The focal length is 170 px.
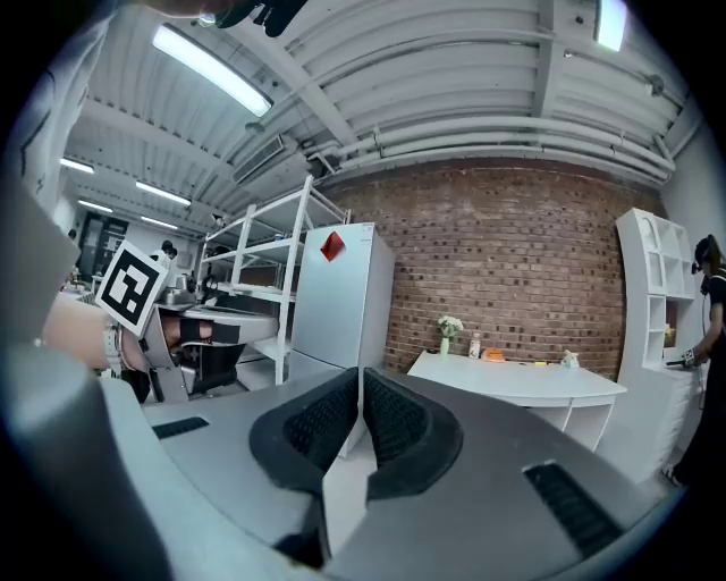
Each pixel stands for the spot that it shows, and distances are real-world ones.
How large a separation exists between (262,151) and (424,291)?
2.406m

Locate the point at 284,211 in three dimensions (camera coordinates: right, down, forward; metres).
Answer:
(-0.786, -0.759, 1.536)

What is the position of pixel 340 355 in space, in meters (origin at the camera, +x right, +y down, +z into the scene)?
(-0.125, 0.379, 0.916)

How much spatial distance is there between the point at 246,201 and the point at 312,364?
12.740ft

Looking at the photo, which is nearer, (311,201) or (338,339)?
(338,339)

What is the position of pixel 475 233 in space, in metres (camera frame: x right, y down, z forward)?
(0.910, -0.443, 1.207)

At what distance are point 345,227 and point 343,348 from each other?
717 millimetres

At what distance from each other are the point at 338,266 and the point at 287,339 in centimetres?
94.5

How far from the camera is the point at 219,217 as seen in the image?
254.2 cm

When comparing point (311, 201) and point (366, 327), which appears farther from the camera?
point (311, 201)

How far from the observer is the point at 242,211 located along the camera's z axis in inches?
135.13

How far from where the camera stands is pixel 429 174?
4.735 ft

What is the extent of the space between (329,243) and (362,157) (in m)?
1.178

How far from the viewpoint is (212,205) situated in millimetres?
3236

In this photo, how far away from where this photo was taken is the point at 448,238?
4.284 ft

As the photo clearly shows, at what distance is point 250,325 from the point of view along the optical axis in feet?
0.545

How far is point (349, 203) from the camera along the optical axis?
6.021 feet

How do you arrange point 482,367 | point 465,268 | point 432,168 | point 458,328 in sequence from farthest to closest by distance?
point 432,168 → point 465,268 → point 458,328 → point 482,367

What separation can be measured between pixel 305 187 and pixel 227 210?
12.945 ft

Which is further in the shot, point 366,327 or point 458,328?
point 458,328

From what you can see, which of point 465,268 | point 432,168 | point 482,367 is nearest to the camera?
point 482,367

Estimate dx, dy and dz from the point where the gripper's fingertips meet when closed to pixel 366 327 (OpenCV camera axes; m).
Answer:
(0.028, 0.173, 0.858)

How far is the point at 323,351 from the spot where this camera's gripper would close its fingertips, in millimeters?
946

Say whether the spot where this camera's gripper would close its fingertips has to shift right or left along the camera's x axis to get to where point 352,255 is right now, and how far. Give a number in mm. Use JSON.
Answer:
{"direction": "left", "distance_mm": 56}

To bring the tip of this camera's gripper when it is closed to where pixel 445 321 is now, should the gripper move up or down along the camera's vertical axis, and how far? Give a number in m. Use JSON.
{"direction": "down", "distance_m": 0.190}

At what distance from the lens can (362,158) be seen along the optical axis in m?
1.511

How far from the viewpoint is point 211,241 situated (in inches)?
102.91
